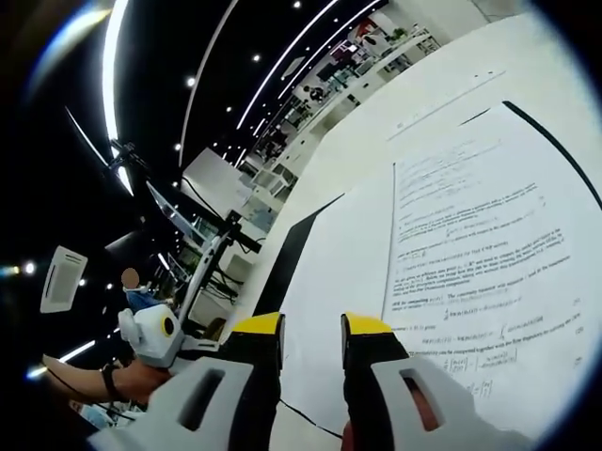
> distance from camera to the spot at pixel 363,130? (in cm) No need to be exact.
49 cm.
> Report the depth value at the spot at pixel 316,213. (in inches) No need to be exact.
16 in.
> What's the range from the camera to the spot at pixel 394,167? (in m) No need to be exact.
0.24 m.
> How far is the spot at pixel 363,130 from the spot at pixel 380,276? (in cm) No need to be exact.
47 cm.
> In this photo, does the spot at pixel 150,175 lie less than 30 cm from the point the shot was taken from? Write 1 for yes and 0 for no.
0
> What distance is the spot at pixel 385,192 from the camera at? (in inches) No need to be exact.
9 in.
